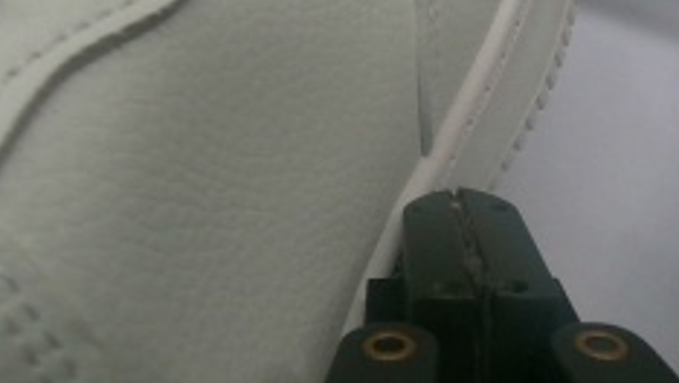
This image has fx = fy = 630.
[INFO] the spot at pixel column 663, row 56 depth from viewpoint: 202 mm
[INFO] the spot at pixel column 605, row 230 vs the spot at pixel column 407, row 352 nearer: the spot at pixel column 407, row 352
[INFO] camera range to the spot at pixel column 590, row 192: 182 mm
